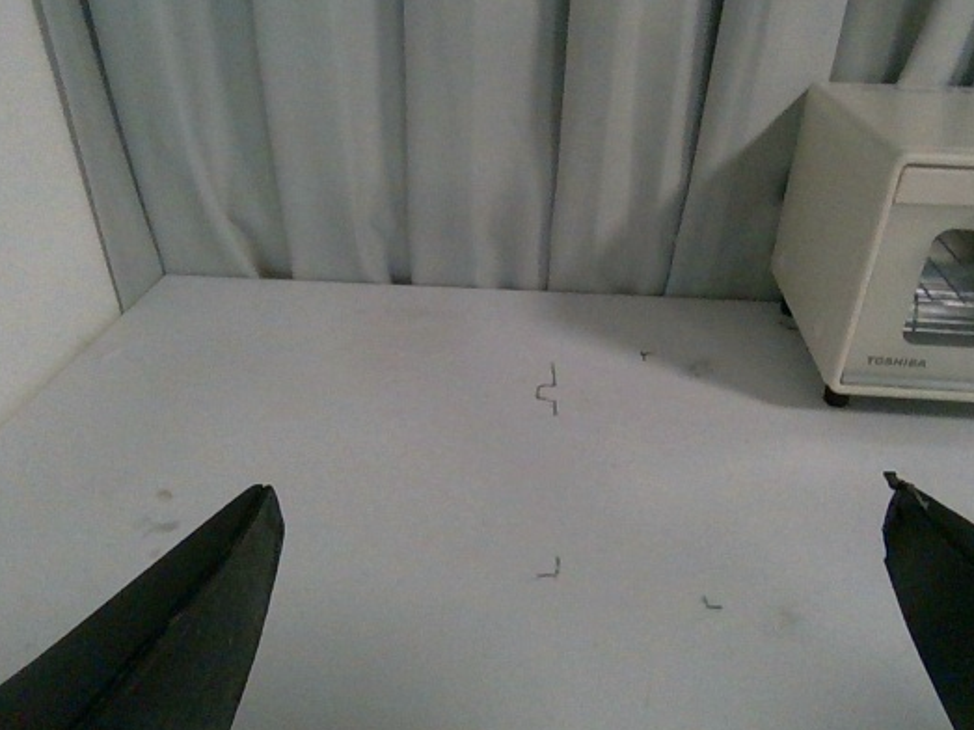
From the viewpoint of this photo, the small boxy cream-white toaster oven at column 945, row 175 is 43 cm away.
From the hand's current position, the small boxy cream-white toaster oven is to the right.
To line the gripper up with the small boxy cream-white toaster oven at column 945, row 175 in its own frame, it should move 25 cm to the right and 7 cm down.
